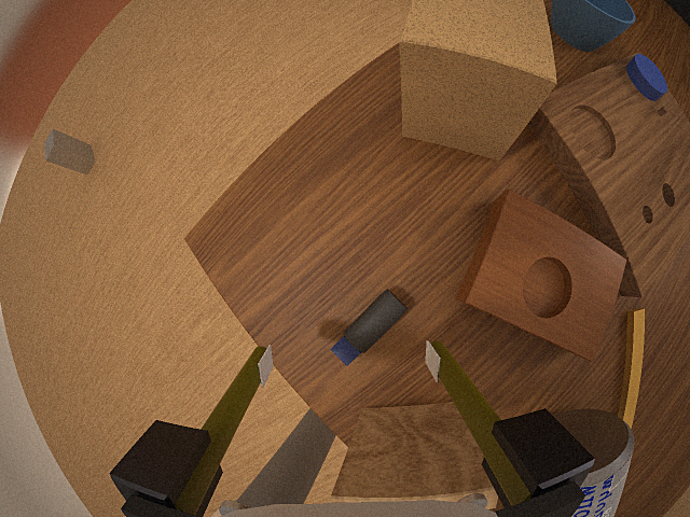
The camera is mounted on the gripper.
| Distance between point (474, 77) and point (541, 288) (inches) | 4.3 inches |
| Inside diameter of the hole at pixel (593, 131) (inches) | 1.6 inches |
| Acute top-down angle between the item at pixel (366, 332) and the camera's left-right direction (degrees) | 46° |
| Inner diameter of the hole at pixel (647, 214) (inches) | 0.5 inches |
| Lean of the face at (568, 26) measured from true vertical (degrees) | 16° |
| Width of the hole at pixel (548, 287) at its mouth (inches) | 1.2 inches |
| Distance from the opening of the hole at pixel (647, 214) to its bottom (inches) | 0.3 inches |
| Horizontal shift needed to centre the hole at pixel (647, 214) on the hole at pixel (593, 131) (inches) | 2.6 inches |
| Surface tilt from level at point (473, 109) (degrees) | 90° |
